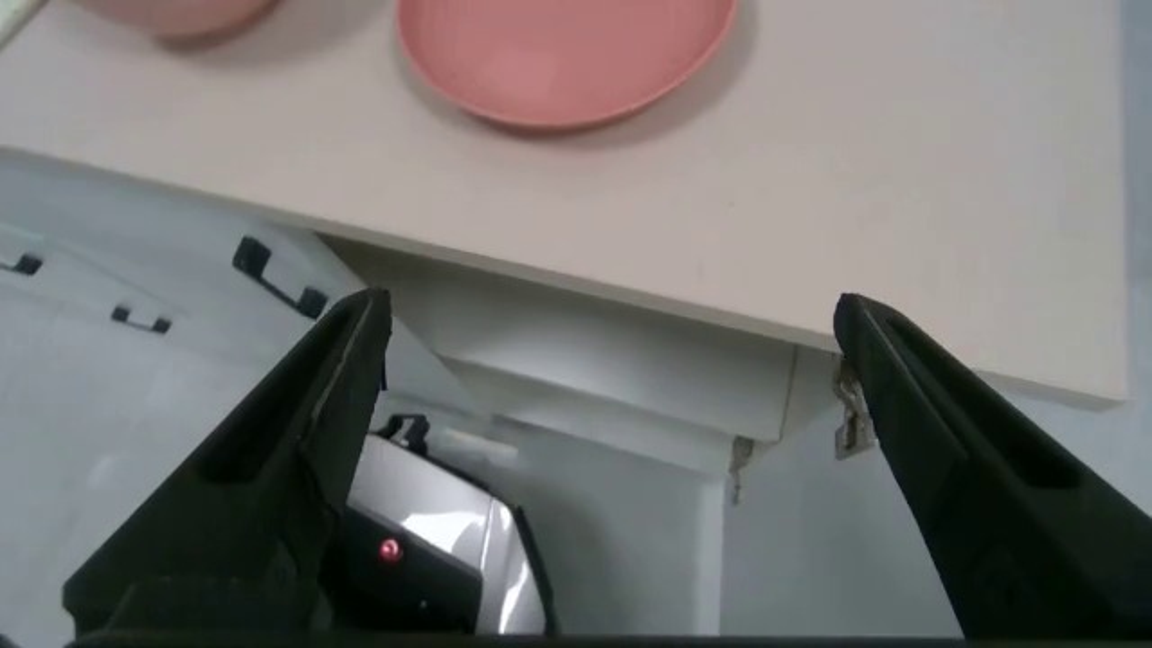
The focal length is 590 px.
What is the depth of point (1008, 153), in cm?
28.2
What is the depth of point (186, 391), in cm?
110.9
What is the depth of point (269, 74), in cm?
32.6
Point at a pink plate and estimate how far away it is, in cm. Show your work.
Position in the image: (546, 63)
Opposite edges: (413, 63), (702, 63)
Apparent size = 702 - 413 = 289 px
Physical size ~ 14.7 cm
Distance = focal length * physical size / apparent size = 590 * 14.7 / 289 = 30.0 cm
